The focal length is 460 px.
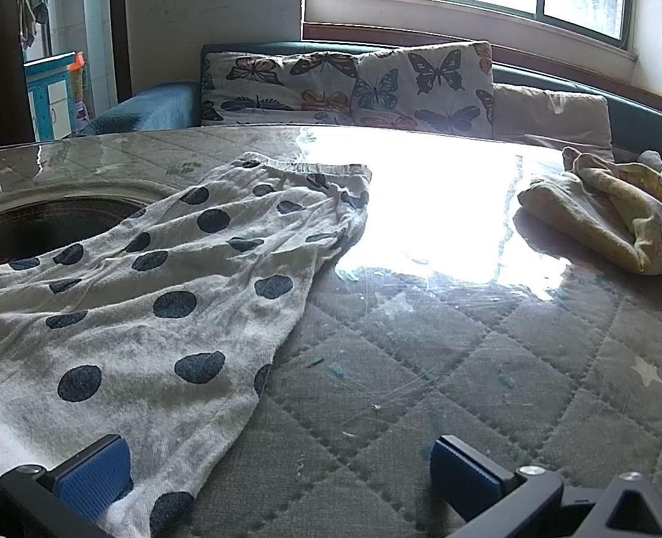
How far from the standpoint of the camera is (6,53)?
1863 mm

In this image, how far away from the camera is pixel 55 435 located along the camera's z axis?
0.143 metres

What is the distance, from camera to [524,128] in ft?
5.748

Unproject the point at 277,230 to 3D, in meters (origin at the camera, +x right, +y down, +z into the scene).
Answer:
(-0.033, -0.024, 0.293)

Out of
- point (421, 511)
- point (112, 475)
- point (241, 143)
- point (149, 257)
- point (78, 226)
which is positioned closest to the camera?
point (112, 475)

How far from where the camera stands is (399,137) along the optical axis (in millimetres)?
543

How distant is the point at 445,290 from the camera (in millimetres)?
249

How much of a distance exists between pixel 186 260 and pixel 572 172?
0.387m

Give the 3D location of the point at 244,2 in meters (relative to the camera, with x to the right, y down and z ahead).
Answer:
(-0.341, -1.190, 1.783)

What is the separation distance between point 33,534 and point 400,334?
7.00 inches

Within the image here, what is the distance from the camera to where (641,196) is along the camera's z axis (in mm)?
318

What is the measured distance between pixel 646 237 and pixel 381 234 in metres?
0.208

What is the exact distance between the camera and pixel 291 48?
70.25 inches

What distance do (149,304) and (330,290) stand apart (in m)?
0.093

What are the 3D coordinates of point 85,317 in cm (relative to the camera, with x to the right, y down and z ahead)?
(-12.1, 2.1, 20.6)

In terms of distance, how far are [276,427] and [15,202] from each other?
13.74 inches

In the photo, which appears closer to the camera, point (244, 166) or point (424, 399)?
point (424, 399)

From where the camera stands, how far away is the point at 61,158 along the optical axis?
456 millimetres

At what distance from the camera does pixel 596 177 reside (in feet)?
1.241

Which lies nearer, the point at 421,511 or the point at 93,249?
the point at 421,511

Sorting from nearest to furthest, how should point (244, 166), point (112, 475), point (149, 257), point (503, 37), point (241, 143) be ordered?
point (112, 475), point (149, 257), point (244, 166), point (241, 143), point (503, 37)

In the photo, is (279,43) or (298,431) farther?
(279,43)

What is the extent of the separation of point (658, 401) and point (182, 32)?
2150 mm
